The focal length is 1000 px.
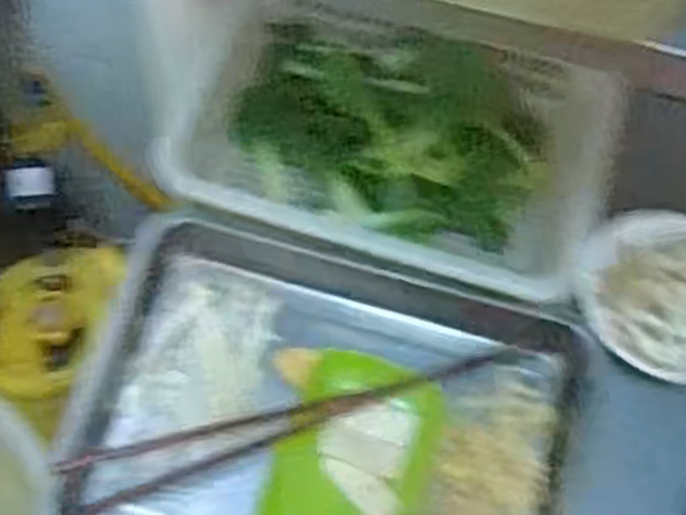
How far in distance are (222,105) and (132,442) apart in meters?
0.300

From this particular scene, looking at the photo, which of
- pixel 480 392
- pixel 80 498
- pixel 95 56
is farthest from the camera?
pixel 95 56

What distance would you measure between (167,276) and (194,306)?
33mm

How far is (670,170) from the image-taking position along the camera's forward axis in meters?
0.860

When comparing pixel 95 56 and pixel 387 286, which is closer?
pixel 387 286

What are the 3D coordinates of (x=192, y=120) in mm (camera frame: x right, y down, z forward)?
(-133, -120, 864)

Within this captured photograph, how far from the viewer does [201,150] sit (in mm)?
868

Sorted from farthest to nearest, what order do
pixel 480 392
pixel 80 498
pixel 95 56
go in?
pixel 95 56
pixel 480 392
pixel 80 498

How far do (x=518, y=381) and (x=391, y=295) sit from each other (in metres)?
0.127

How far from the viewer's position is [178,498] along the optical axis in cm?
76.1

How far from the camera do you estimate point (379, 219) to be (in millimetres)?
828

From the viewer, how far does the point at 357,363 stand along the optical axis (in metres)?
0.819

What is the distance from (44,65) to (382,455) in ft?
2.054

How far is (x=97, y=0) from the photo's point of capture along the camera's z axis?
108.2 cm

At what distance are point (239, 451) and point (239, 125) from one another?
286 millimetres

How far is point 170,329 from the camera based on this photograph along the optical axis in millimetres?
809

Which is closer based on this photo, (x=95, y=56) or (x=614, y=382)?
(x=614, y=382)

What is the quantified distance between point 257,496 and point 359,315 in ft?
0.570

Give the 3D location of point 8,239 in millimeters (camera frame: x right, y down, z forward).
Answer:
(-436, -23, 1275)

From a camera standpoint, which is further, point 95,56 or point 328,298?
point 95,56

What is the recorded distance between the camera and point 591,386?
807mm

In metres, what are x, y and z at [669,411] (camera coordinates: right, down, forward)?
(0.259, 0.122, 0.811)

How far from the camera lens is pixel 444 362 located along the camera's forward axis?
825mm
